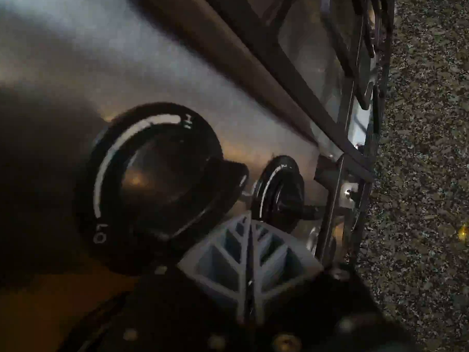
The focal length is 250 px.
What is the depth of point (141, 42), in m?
0.084
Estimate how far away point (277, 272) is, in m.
0.085
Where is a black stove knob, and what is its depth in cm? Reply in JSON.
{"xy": [158, 183], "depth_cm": 9.0}
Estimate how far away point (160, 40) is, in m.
0.090
